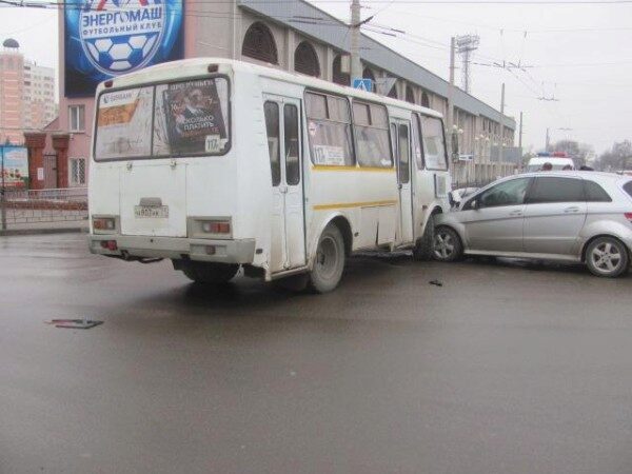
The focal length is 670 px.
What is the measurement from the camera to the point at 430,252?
12.2m

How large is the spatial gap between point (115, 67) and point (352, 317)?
2535 cm

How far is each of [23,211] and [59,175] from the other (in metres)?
11.8

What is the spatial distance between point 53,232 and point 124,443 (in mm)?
17157

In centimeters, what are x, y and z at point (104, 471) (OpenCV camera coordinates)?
(-115, 128, 365)

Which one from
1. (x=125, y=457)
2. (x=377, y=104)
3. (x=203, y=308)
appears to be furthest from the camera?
(x=377, y=104)

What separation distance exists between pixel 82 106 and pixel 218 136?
26.7m

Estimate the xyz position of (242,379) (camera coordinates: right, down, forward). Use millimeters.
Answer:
(-574, 1119, 5250)

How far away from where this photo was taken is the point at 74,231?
20.2 metres

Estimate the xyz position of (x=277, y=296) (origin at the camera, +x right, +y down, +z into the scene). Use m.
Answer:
(-0.50, 0.78, 8.76)

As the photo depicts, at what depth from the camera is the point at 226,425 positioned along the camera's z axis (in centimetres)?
431

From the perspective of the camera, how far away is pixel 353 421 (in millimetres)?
4379

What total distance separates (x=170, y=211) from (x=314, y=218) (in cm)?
182

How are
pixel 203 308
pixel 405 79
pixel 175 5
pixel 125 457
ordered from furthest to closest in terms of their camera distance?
pixel 405 79, pixel 175 5, pixel 203 308, pixel 125 457

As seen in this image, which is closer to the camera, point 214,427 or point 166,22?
point 214,427

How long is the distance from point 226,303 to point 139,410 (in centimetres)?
374

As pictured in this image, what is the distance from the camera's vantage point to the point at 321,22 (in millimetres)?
36031

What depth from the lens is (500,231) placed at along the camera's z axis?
11438mm

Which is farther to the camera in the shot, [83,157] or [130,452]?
[83,157]

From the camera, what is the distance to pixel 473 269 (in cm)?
1140

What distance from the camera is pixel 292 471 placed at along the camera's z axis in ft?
12.0

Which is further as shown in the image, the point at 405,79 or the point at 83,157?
the point at 405,79

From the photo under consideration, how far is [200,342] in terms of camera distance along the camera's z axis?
6.39 metres
